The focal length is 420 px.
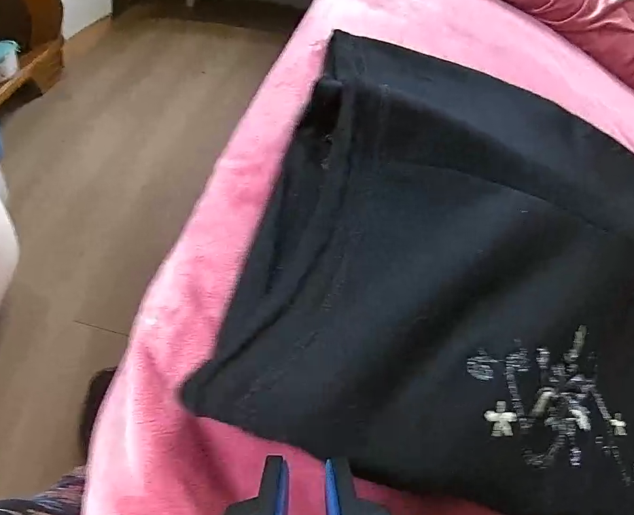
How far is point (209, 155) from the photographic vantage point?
0.943m

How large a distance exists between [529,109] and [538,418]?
1.052 feet

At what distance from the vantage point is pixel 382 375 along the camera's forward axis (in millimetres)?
170

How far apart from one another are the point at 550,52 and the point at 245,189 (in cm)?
76.1

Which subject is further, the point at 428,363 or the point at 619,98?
the point at 619,98

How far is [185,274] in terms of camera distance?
202 millimetres

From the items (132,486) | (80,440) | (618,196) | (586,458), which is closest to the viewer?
(132,486)

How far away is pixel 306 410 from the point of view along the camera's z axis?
15.5 centimetres

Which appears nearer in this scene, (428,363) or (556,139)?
(428,363)

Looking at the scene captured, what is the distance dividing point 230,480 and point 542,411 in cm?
15.2

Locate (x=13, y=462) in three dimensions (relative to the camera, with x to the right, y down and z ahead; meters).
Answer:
(-0.494, 0.299, 0.482)

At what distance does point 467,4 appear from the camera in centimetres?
68.2

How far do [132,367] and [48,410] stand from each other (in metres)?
0.559

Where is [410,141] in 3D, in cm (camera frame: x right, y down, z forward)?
(5.9, -7.6, 25.9)

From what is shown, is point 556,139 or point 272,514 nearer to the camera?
point 272,514

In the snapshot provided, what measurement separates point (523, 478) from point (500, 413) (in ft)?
0.110

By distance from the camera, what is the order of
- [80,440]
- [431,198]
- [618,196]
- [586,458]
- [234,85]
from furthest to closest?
1. [234,85]
2. [80,440]
3. [618,196]
4. [431,198]
5. [586,458]

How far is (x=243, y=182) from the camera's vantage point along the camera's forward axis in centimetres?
24.3

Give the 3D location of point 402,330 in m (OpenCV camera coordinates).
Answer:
(0.038, 0.032, 0.182)

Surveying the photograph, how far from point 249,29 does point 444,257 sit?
1.482 m

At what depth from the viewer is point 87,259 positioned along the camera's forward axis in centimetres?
72.3

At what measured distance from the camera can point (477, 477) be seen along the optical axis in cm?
15.1

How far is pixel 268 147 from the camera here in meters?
0.265
